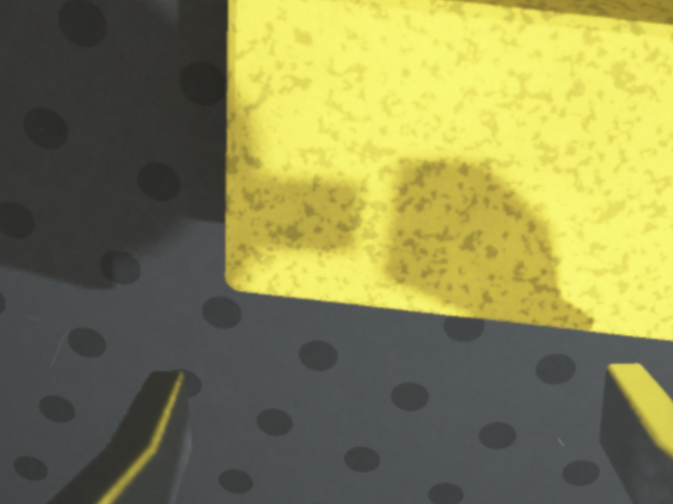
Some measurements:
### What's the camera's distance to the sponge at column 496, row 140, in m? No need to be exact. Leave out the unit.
0.16

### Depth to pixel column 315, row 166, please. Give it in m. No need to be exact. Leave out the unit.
0.16

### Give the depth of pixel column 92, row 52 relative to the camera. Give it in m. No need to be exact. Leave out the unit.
0.19

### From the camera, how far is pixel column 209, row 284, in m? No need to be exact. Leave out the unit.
0.22

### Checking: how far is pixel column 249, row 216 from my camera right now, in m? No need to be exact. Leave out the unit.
0.17

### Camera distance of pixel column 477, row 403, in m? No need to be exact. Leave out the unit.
0.24

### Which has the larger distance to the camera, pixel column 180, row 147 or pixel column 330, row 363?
pixel column 330, row 363

